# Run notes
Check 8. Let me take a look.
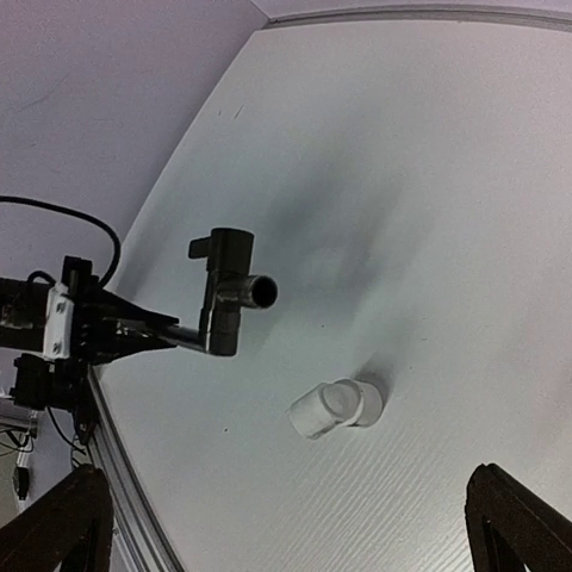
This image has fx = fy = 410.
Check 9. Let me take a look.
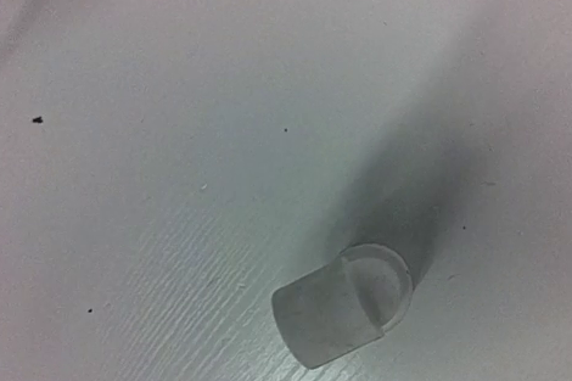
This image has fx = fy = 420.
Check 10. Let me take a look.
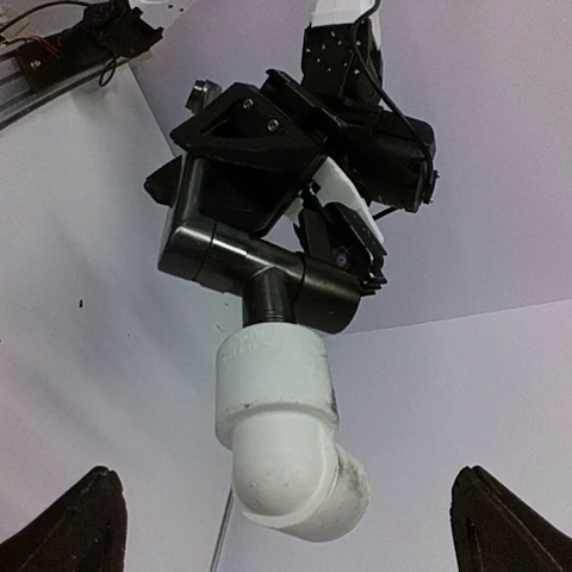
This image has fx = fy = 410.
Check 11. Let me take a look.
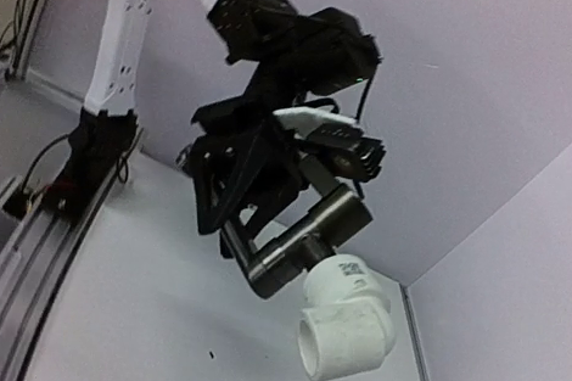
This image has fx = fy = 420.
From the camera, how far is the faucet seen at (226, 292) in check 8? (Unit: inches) 10.1 inches from the camera.
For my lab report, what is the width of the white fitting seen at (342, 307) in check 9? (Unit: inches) Looks like 1.3 inches.
